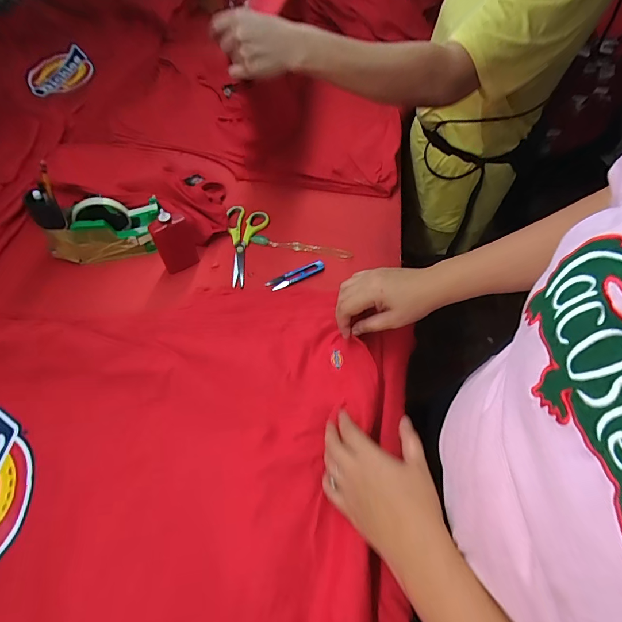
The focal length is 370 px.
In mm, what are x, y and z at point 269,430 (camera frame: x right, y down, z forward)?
(-53, 154, 475)

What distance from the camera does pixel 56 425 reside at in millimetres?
471

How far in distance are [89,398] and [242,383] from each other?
0.648 feet

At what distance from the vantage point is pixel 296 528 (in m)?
0.418

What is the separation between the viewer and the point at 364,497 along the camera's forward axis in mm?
370

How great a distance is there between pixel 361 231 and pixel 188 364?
0.388 metres

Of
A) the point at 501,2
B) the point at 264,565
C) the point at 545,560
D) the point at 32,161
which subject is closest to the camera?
the point at 545,560

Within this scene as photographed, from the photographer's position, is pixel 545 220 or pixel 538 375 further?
pixel 545 220

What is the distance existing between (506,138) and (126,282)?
0.784m

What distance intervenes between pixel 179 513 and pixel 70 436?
0.576 ft

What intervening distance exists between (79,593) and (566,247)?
55.6 cm

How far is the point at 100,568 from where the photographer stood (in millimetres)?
401

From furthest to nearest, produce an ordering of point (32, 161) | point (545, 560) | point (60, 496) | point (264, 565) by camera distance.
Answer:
1. point (32, 161)
2. point (60, 496)
3. point (264, 565)
4. point (545, 560)

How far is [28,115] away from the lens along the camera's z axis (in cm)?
65.8

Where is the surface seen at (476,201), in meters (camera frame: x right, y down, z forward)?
(0.400, -0.264, 0.892)

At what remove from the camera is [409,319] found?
0.477 m

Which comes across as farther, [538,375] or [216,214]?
[216,214]

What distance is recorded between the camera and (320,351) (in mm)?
531

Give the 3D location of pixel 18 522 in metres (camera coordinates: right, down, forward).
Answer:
(-0.333, 0.240, 0.420)

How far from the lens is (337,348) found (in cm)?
53.3

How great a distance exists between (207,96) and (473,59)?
63.8 cm

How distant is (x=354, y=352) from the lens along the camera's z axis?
53.0cm

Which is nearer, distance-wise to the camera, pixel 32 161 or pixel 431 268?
pixel 431 268
